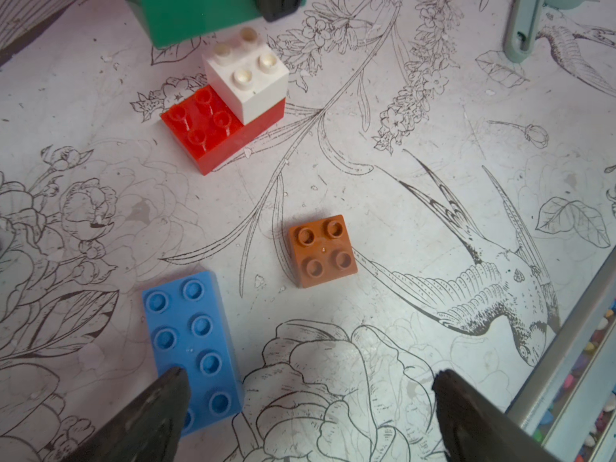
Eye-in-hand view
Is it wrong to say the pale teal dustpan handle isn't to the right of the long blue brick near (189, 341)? yes
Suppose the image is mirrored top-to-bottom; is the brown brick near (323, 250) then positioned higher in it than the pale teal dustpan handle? yes
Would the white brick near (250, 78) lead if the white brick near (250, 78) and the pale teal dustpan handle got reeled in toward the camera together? yes
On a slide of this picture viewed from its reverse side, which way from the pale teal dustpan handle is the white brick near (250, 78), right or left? right
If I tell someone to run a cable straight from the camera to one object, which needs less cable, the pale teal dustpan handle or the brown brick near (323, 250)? the brown brick
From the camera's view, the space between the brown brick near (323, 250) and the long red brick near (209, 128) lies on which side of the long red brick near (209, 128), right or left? right
